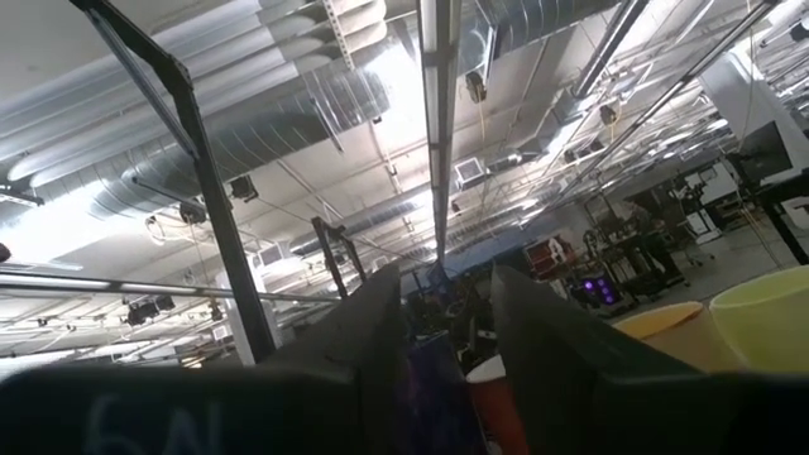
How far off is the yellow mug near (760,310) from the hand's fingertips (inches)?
10.8 inches in a straight line.

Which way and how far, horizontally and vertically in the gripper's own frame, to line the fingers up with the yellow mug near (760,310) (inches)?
You'd move 8.8 inches to the right and 3.5 inches down.

